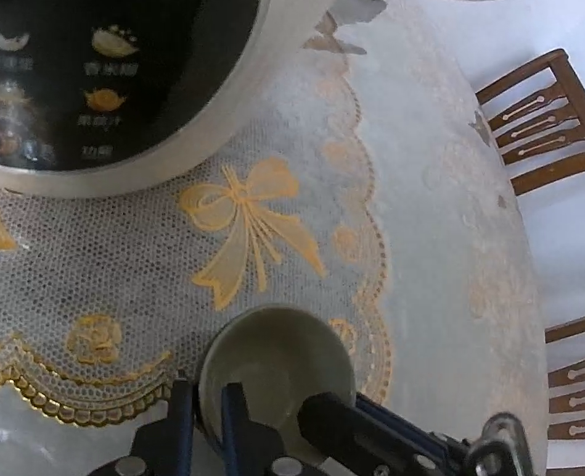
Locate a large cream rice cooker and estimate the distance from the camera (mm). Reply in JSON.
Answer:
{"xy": [73, 28], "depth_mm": 57}

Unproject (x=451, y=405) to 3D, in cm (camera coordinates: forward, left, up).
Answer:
(21.0, -10.7, -9.9)

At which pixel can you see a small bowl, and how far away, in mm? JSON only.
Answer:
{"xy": [282, 361], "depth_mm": 140}

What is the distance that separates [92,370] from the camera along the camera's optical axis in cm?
11.5

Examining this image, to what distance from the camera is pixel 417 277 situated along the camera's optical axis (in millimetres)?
229

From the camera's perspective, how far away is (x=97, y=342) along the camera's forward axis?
12.0 centimetres

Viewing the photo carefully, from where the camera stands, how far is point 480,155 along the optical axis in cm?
37.7

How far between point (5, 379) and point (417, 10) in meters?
0.696

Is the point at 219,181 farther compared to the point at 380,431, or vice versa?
the point at 219,181

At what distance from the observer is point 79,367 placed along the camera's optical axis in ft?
0.370

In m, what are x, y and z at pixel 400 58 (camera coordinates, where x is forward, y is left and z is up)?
(0.367, -0.125, 0.194)

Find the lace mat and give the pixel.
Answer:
[110, 269]

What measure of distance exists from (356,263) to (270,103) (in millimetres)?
106

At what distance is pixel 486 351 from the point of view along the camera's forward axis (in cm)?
25.1

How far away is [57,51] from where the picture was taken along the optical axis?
2.36 inches

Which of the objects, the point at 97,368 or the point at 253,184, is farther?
the point at 253,184

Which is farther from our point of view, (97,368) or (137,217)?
(137,217)

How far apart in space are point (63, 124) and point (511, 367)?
0.337 metres

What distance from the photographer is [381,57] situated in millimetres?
339

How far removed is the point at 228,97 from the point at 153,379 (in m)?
0.102
